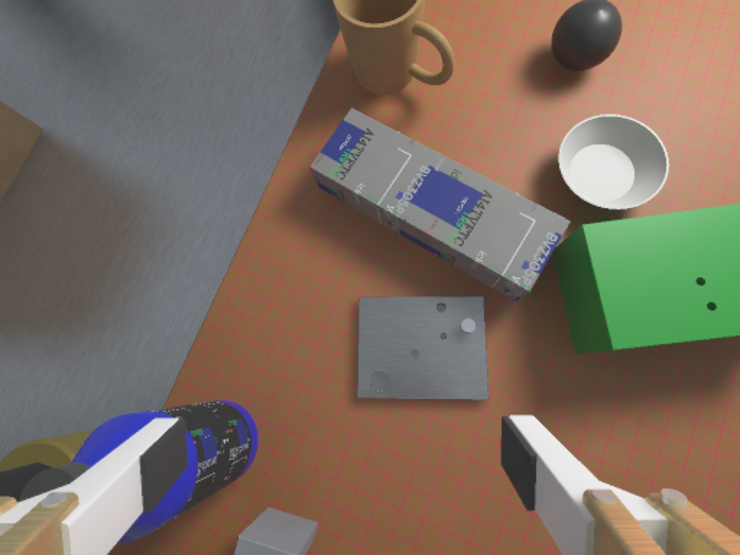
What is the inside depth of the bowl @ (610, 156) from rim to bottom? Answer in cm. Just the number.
2.1
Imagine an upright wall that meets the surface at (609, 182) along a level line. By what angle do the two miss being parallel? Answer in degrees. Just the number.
90
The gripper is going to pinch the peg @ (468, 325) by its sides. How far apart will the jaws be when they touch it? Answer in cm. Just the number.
1.2
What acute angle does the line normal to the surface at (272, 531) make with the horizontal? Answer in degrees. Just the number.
0
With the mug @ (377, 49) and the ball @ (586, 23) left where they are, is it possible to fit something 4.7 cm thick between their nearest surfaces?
yes
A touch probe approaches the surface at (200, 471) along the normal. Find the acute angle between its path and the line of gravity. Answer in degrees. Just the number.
90
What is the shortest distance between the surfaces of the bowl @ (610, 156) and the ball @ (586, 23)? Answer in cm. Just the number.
5.2
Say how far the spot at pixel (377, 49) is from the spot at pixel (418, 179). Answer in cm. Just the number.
11.5
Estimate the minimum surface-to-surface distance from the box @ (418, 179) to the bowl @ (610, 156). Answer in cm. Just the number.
3.0
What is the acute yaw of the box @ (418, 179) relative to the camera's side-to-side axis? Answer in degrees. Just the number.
33
